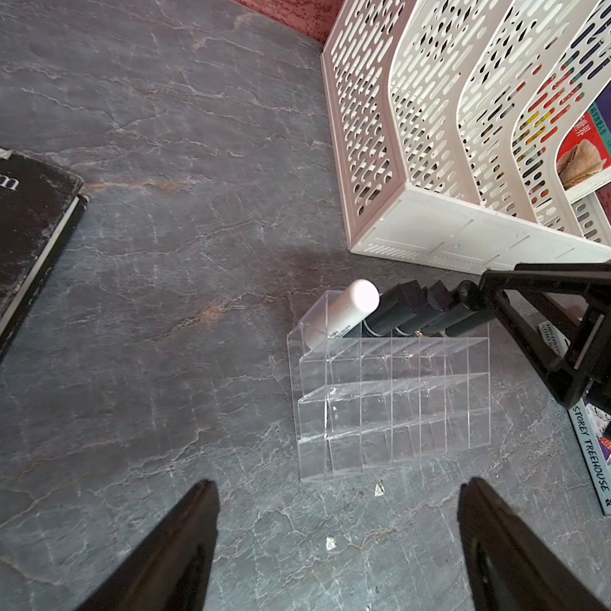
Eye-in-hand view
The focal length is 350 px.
Lateral shift needed to align the end effector with the white lipstick at 354,308? Use a full sentence.
The side-to-side move that centers the gripper on the white lipstick at 354,308 is 0.3 in to the right.
How much farther forward along the approach axis is the white lipstick at 354,308 than the fingertips? Use a full sentence.
Looking down the gripper's axis, the fingertips are behind the white lipstick at 354,308 by 4.2 in.
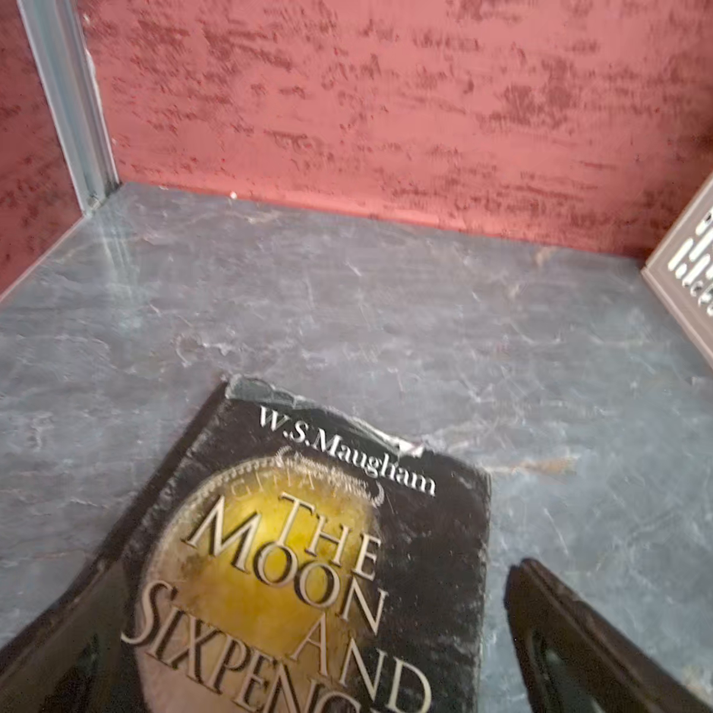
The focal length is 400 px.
How much farther forward along the approach axis is the black book at 306,556 than the fingertips? Use a full sentence.
Looking down the gripper's axis, the fingertips are behind the black book at 306,556 by 1.9 in.
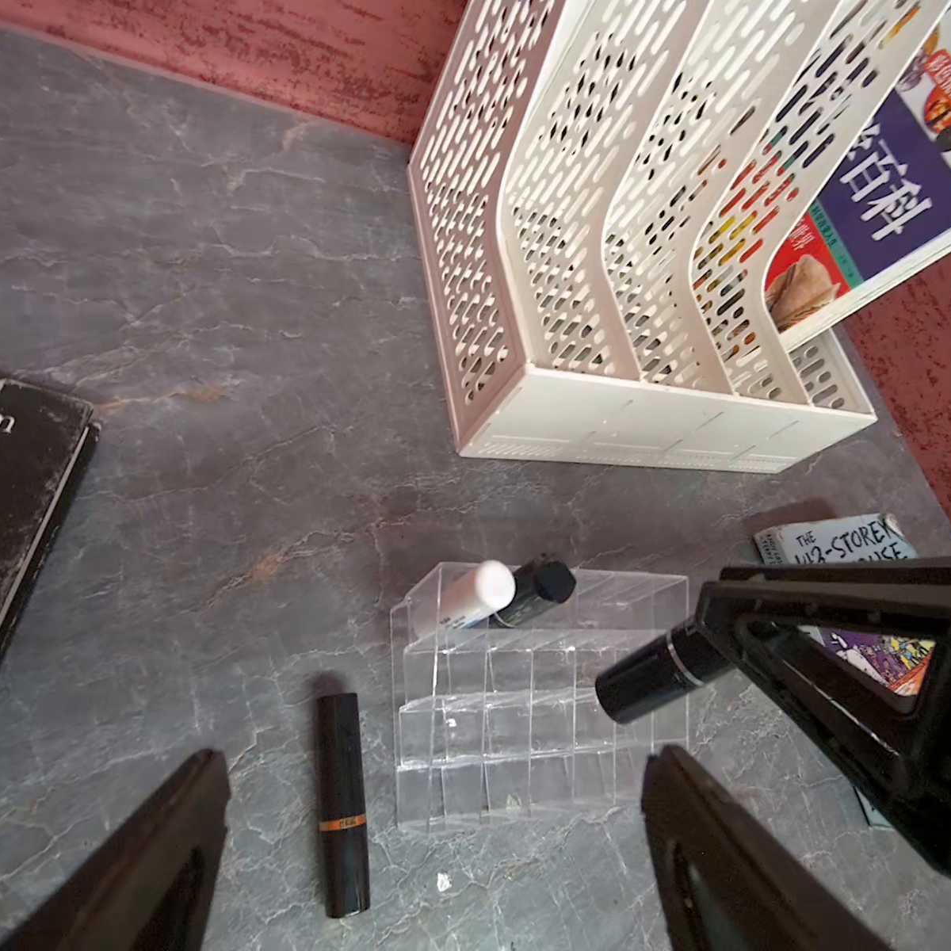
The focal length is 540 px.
How much farther forward along the approach axis is the white lipstick at 485,586 than the fingertips? Use a full sentence.
Looking down the gripper's axis, the fingertips are behind the white lipstick at 485,586 by 4.1 in.
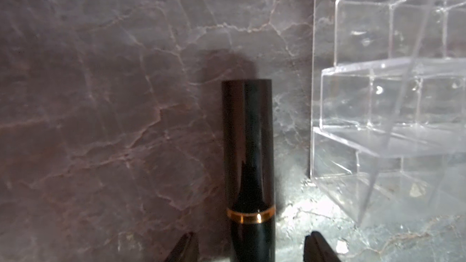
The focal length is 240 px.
How much farther forward along the approach axis is the black lipstick at 249,162 than the fingertips? Use a full sentence.
Looking down the gripper's axis, the fingertips are behind the black lipstick at 249,162 by 0.3 in.
